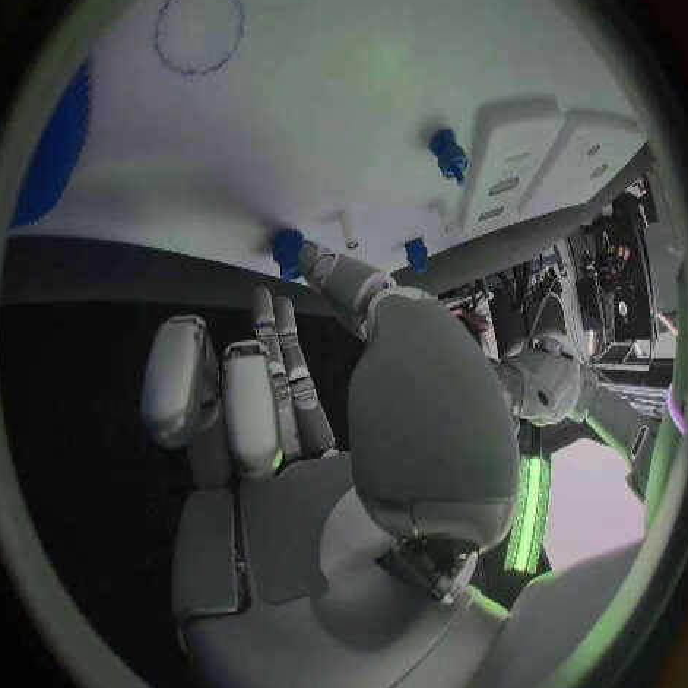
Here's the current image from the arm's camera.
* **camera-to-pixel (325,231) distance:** 12.7cm
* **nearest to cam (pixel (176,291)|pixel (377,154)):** pixel (377,154)
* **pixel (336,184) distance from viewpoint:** 9.0cm
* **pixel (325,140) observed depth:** 6.4cm
